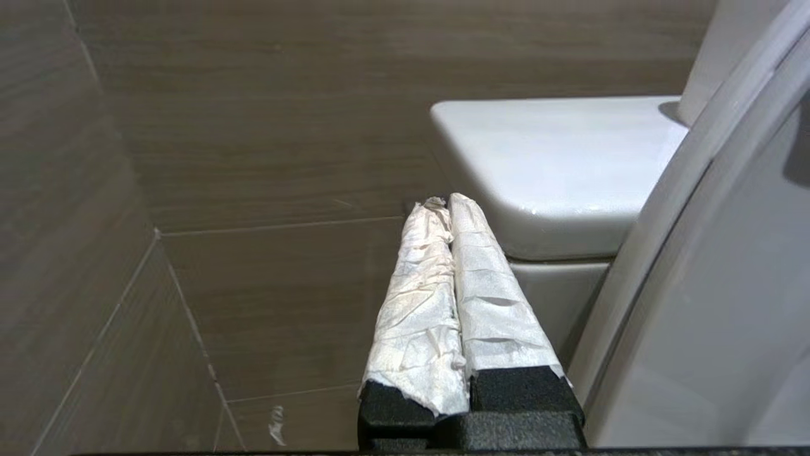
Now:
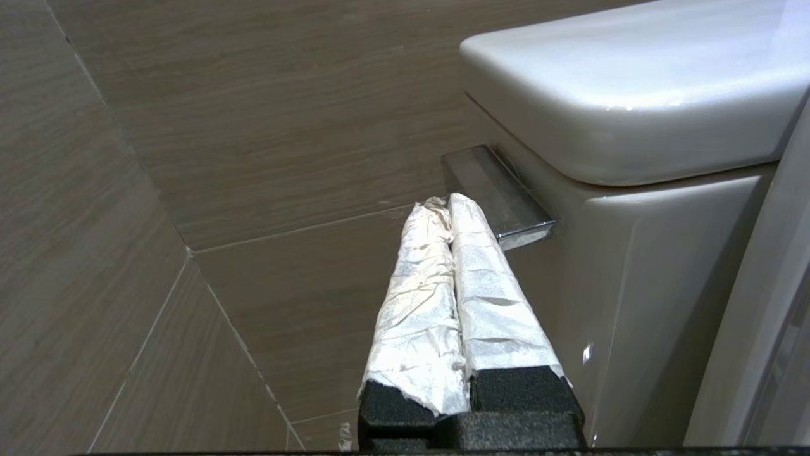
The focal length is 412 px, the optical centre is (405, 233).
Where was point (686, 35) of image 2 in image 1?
[590, 149]
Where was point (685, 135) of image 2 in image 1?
[565, 235]
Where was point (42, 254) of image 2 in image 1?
[39, 230]
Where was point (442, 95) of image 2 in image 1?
[411, 132]
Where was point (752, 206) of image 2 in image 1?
[598, 284]
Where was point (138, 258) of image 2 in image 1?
[115, 237]
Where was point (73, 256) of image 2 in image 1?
[63, 233]
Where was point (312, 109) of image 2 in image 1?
[295, 125]
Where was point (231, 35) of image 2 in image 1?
[233, 51]
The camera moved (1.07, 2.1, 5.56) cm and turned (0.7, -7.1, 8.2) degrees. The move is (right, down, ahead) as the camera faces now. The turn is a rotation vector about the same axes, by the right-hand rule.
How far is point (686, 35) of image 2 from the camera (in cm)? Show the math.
In image 1: (590, 149)
Lens distortion: small
Without the rotation = (590, 149) rotated by (-0.7, 7.1, -8.2) degrees = (640, 118)
Disparity in y = 118 - 35 = 83 px
Pixels from centre = 118 - 233 = -115 px
Depth = (focal length * move down - pixels from centre * move ahead) / disparity = (412 * 2.1 - (-115) * 5.56) / 83 = (865.2 - (-639.4)) / 83 = 1504.6 / 83 = 18.1 cm
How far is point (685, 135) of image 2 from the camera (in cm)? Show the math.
In image 1: (565, 235)
Lens distortion: small
Without the rotation = (565, 235) rotated by (-0.7, 7.1, -8.2) degrees = (626, 212)
Disparity in y = 212 - 135 = 77 px
Pixels from centre = 212 - 233 = -21 px
Depth = (focal length * move down - pixels from centre * move ahead) / disparity = (412 * 2.1 - (-21) * 5.56) / 77 = (865.2 - (-116.76)) / 77 = 981.96 / 77 = 12.8 cm
